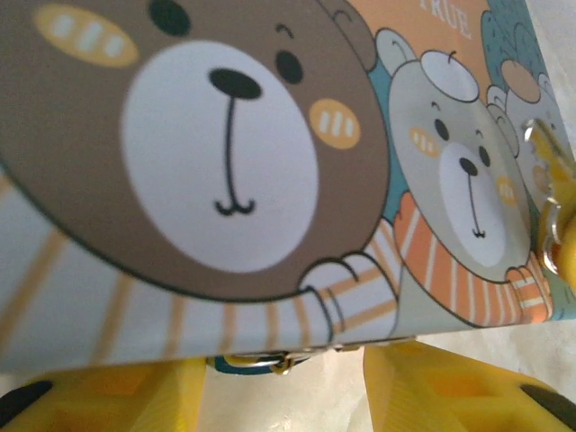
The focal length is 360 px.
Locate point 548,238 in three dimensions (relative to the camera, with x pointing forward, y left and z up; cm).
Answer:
(6.3, -4.8, -0.4)

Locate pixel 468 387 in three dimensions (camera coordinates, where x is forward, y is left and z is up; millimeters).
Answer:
(70, -37, -34)

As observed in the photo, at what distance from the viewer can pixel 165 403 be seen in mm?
65

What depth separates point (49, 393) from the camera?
0.061 metres

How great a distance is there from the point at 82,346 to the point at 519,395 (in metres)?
0.069

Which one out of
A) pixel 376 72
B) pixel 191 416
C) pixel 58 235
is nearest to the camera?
pixel 58 235

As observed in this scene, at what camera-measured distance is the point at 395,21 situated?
0.227 feet

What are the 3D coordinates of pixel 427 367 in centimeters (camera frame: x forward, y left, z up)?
(7.1, -3.0, -3.0)

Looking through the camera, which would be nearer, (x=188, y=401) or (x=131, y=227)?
(x=131, y=227)

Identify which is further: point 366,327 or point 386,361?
point 386,361

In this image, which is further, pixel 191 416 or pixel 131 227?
pixel 191 416

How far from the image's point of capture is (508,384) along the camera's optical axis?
64mm

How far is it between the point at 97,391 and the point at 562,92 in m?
0.490

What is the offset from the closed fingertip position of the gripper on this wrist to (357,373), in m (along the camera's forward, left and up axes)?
(0.037, -0.027, -0.023)

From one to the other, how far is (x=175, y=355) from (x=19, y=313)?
0.053 ft

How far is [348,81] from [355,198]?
0.020m

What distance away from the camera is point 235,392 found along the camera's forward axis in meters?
0.104

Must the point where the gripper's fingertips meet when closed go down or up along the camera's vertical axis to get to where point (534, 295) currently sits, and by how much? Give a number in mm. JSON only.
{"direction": "up", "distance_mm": 20}

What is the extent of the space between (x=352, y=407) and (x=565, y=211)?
9.7 centimetres

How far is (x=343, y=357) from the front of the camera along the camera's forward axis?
12.9 centimetres

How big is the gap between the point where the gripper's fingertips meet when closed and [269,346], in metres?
0.054

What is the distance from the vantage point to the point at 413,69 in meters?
0.068

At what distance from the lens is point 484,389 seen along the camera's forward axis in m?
0.065

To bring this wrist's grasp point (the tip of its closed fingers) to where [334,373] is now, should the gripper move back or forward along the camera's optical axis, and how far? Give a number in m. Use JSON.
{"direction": "forward", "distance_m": 0.031}

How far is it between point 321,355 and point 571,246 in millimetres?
85

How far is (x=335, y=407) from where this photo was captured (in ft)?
0.399

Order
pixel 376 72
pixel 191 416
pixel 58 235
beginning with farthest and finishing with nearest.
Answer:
pixel 191 416, pixel 376 72, pixel 58 235
